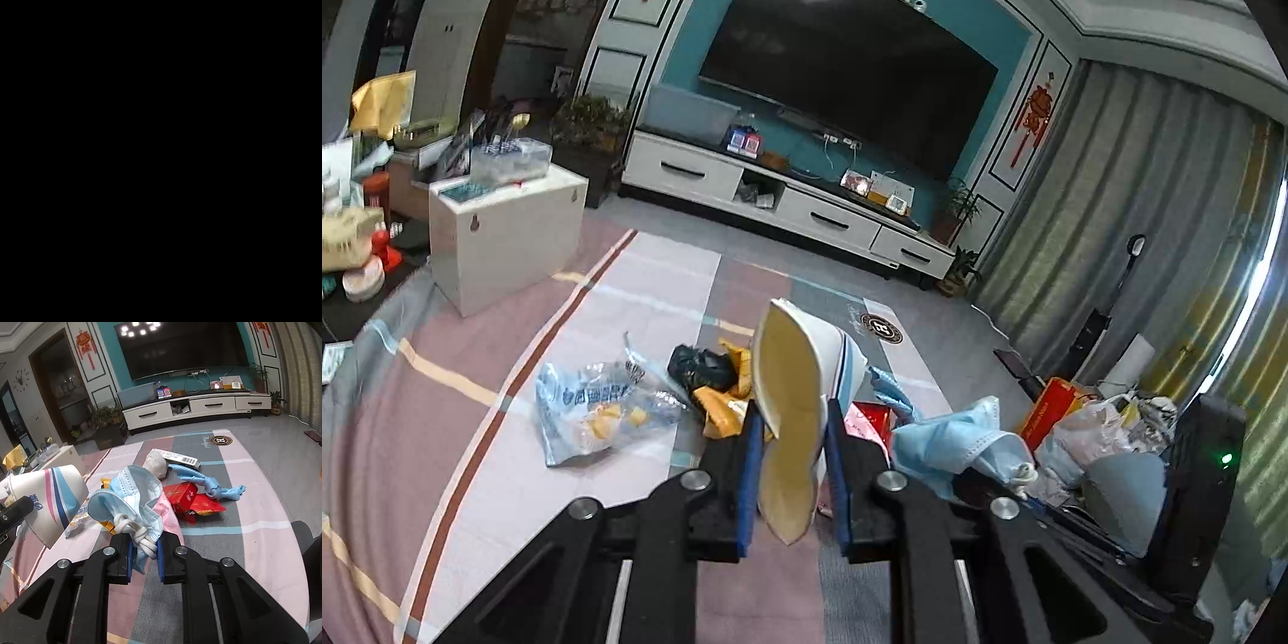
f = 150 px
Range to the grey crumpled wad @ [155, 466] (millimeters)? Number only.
355
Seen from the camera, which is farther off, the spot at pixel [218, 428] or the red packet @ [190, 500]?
spot at pixel [218, 428]
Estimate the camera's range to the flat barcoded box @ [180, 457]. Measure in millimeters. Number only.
379
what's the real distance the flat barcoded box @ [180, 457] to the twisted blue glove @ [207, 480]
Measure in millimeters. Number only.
138
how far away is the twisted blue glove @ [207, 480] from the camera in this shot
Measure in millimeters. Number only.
260
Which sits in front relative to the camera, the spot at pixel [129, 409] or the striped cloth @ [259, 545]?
striped cloth @ [259, 545]
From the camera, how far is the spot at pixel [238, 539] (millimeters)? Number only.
221
